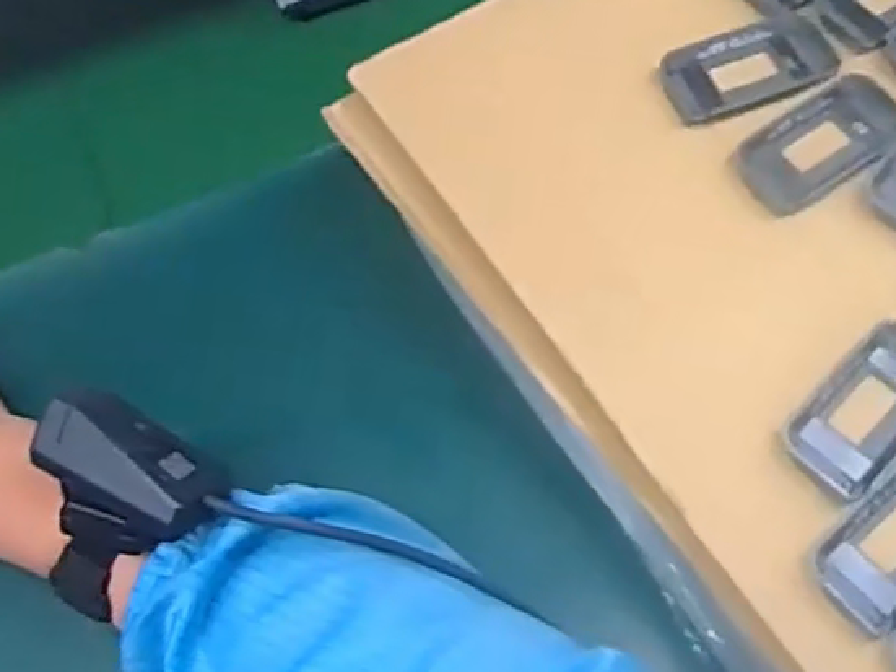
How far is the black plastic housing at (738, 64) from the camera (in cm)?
47.6
